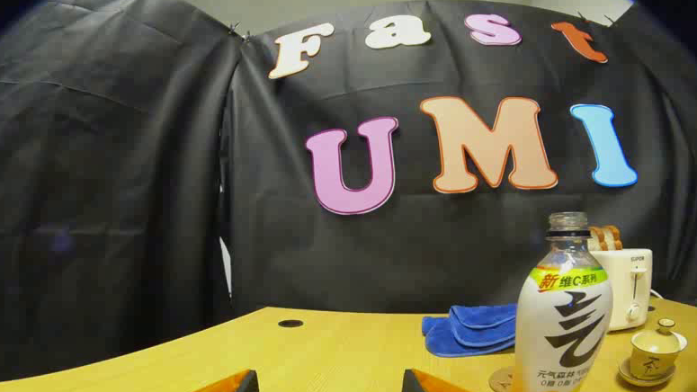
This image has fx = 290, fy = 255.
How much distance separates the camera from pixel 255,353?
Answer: 43.2 cm.
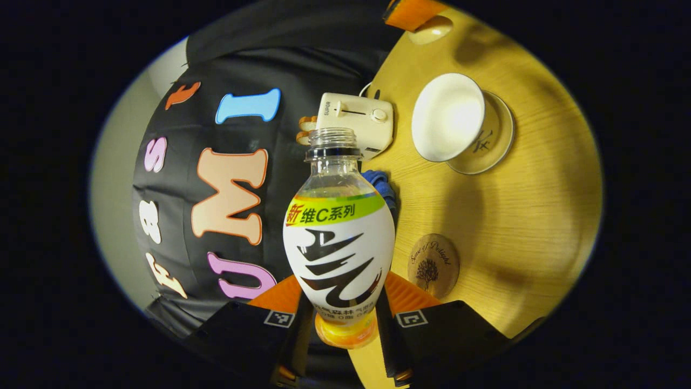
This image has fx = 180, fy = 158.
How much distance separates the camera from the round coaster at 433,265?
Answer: 20.0 cm.
